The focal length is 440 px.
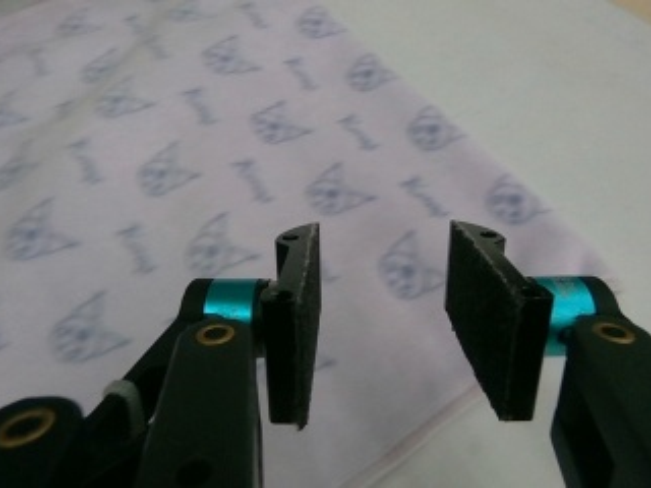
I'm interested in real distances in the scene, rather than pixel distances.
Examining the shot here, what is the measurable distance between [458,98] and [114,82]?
0.651 ft

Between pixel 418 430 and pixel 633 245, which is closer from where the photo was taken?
pixel 418 430

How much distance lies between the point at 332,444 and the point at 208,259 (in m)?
0.093

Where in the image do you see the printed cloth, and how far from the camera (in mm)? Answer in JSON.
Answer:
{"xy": [163, 173], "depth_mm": 223}

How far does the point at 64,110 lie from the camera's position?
9.98 inches

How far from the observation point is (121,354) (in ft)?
0.577

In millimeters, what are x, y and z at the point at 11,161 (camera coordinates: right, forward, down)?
(-165, 235, -43)

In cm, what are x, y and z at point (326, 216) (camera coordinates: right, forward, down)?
(0.1, 20.3, -1.3)

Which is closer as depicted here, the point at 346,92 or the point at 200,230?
the point at 200,230

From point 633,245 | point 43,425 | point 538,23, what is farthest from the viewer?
point 538,23

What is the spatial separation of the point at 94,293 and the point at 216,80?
13.8cm

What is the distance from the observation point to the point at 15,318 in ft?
0.616

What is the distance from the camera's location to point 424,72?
248 mm

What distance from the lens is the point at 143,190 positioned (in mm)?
219

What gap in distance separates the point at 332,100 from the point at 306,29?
68mm

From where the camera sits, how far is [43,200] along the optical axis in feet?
0.722

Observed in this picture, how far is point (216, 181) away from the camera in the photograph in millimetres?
218

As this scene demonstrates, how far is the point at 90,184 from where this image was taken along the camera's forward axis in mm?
223
